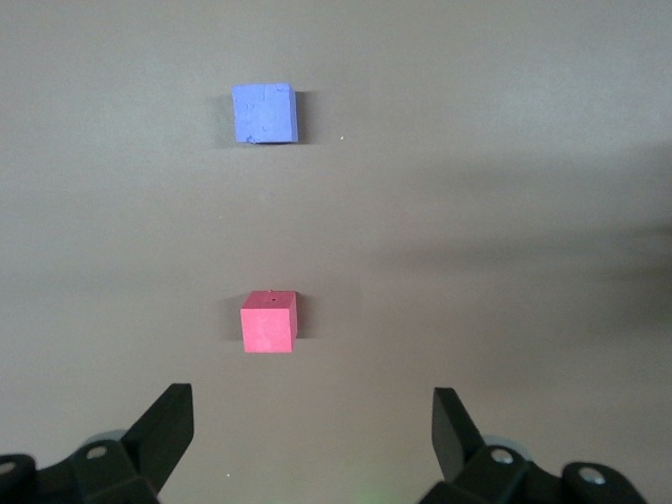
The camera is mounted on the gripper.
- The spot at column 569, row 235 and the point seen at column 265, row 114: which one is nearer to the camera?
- The point seen at column 265, row 114.
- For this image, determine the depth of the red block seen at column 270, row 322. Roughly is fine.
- 49 centimeters.
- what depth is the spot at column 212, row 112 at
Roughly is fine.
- 49 centimeters.
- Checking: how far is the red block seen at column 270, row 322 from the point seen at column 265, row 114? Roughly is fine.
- 24 centimeters.
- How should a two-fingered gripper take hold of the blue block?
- By two opposite sides
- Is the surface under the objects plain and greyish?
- Yes, it is
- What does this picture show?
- A blue block and a pink block sit apart on a plain grey surface, with two black gripper fingers reaching in from the bottom corners.
